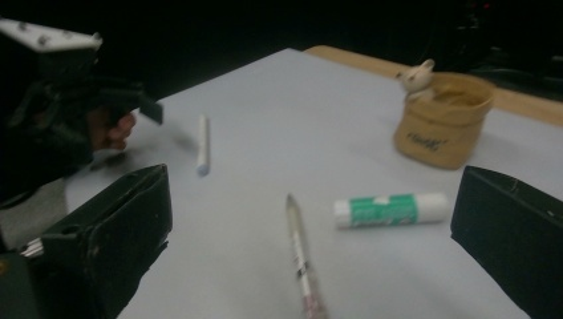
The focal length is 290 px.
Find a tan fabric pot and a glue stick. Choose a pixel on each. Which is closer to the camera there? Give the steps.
Tan fabric pot: pixel (438, 129), depth ≈ 27.9 cm
Glue stick: pixel (405, 209), depth ≈ 24.7 cm
Compare the depths: 24.7 < 27.9
Closer: glue stick
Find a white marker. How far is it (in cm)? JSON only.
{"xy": [203, 121], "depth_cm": 44.9}
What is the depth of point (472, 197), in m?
0.08
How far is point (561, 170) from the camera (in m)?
0.28
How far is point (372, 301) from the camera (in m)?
0.21
